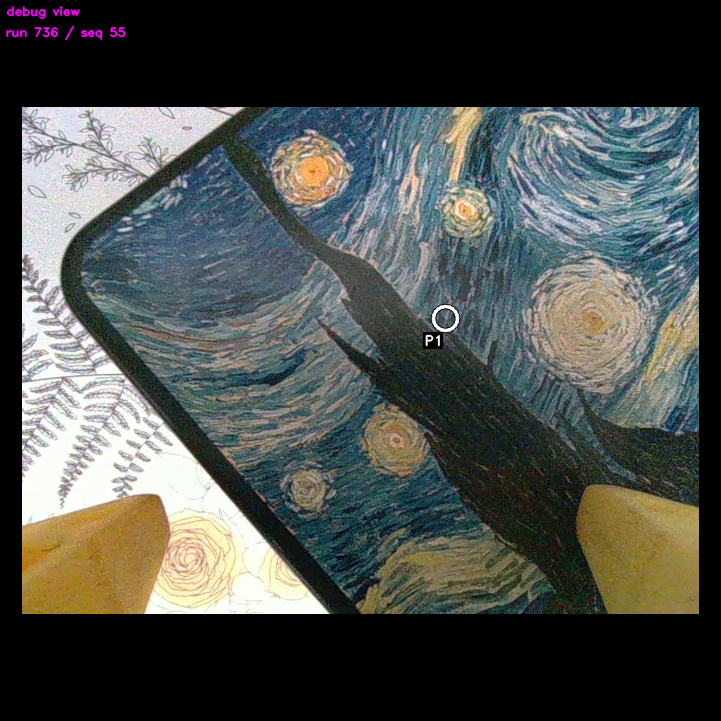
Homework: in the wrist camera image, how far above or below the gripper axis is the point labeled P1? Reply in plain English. The point labeled P1 is 34 mm up.
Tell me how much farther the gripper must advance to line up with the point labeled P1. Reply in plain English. I'd say 35 mm.
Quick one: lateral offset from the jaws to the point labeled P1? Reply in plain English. 20 mm to the right to line up with the point labeled P1.
